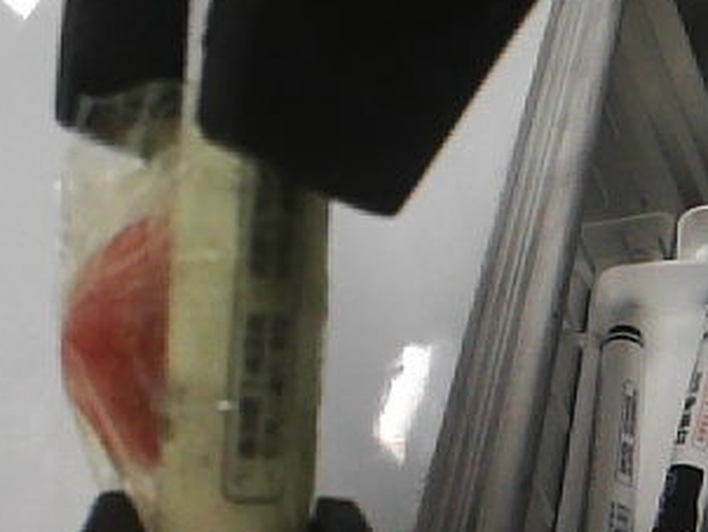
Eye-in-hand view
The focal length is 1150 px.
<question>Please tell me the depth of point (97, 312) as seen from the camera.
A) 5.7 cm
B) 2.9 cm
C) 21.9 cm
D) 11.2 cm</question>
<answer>D)</answer>
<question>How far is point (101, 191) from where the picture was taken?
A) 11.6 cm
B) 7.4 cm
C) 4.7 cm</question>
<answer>A)</answer>
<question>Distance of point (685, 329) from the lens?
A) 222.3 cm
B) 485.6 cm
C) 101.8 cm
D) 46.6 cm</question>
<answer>D)</answer>
